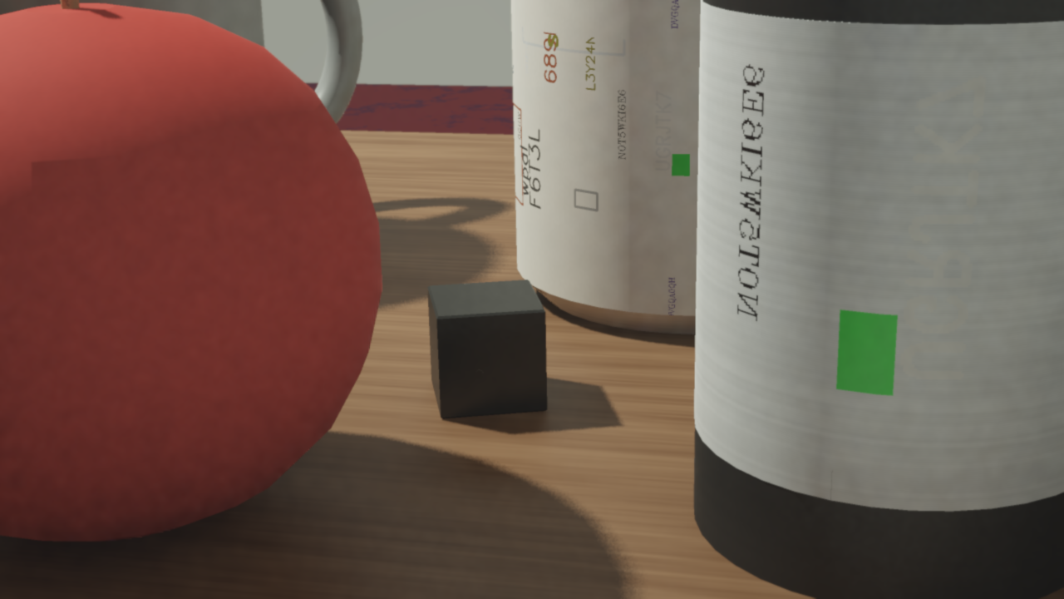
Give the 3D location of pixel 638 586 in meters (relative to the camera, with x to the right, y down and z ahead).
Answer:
(0.015, 0.040, 0.202)

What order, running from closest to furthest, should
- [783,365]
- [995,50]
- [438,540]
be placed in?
1. [995,50]
2. [783,365]
3. [438,540]

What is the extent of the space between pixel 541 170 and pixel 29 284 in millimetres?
145

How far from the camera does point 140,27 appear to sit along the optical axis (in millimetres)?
199

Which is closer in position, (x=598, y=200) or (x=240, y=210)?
(x=240, y=210)

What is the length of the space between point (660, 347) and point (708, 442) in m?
0.086

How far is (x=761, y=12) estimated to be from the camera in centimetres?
18.2

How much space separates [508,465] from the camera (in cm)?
24.1

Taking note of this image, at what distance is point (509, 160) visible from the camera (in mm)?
467

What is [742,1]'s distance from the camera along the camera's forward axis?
18.4 centimetres

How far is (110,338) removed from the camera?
0.590 ft

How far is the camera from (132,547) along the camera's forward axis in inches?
8.51

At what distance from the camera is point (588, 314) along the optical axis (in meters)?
0.308

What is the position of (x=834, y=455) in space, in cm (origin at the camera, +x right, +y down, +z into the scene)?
(3.9, 2.0, 19.0)

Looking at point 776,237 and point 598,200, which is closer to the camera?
point 776,237

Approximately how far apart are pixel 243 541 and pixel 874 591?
92mm

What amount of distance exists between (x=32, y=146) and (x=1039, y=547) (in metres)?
0.139
